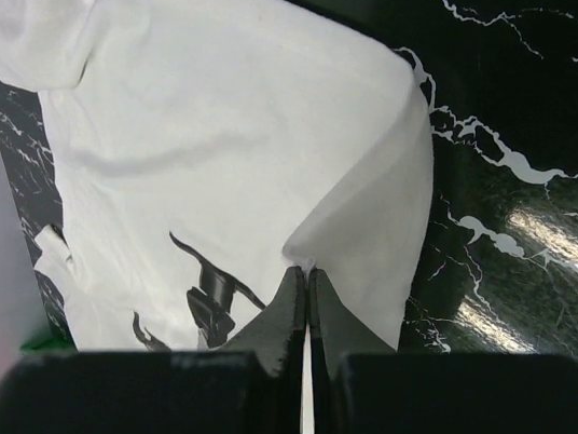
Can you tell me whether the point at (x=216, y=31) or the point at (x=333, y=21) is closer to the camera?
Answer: The point at (x=333, y=21).
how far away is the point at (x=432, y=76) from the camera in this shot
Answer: 16.4 cm.
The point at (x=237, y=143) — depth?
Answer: 25.0 cm.
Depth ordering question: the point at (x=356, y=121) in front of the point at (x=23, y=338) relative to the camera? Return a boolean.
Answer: True
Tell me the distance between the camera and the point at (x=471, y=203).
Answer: 17.4 cm.
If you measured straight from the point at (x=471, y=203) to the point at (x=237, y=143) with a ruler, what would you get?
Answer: 13.6 cm.
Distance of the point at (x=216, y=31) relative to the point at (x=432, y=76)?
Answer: 12.3 cm.
